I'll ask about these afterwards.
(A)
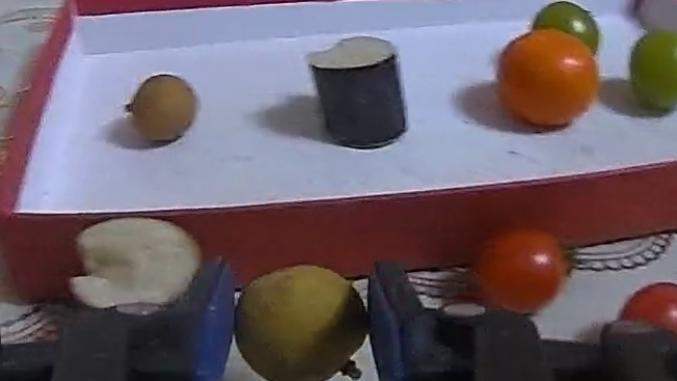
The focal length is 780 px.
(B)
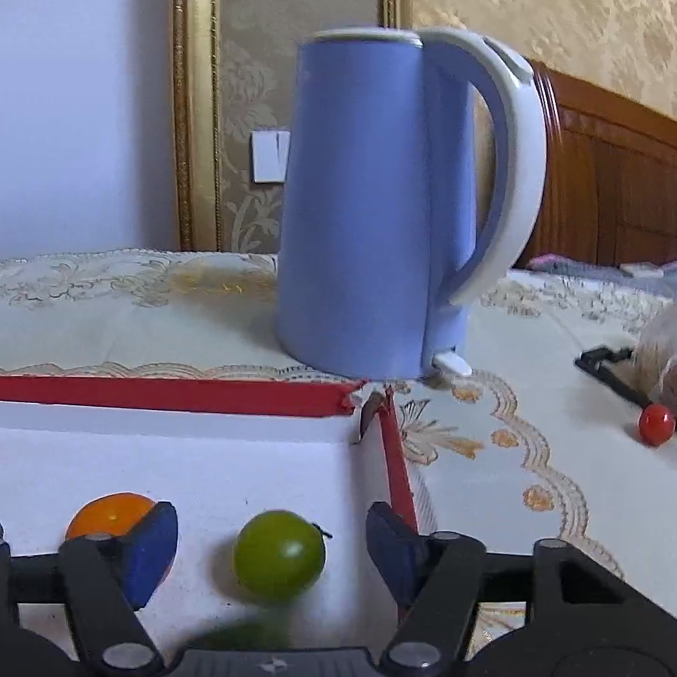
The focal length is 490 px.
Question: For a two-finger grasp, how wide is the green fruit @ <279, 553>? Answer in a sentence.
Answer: From the image, the width of the green fruit @ <279, 553> is estimated at 3.3 cm.

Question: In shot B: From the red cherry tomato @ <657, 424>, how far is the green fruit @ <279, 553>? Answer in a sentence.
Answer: The direct distance between the red cherry tomato @ <657, 424> and the green fruit @ <279, 553> works out to 26.3 cm.

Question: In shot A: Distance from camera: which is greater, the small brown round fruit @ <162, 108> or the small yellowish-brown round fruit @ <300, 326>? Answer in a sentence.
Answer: Of the pair the small brown round fruit @ <162, 108> and the small yellowish-brown round fruit @ <300, 326>, the one farther out is the small brown round fruit.

